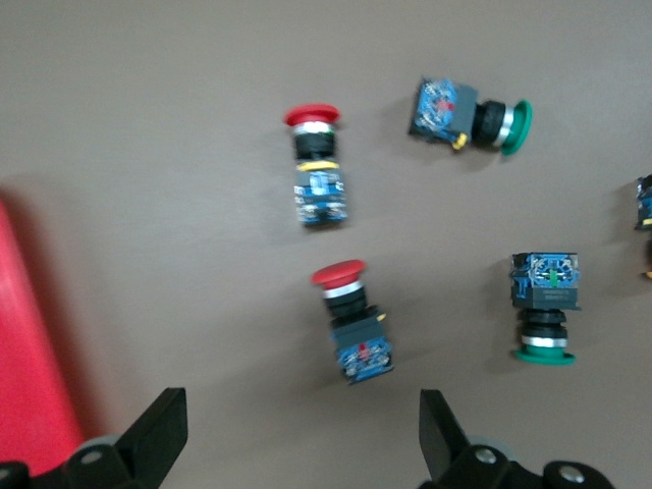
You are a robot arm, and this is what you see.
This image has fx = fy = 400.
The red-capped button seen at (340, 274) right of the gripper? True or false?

true

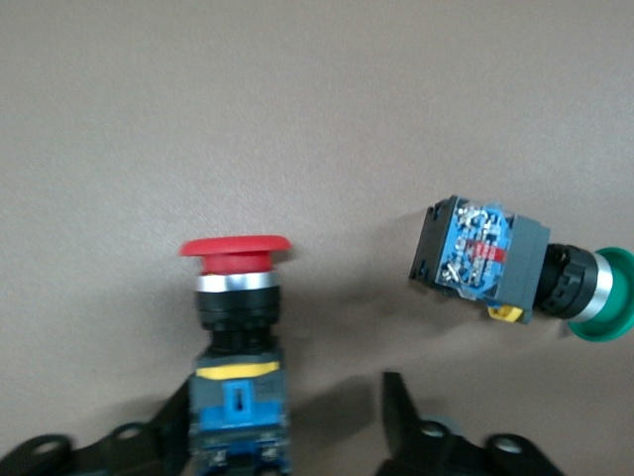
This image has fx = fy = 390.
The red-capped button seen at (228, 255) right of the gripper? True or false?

false

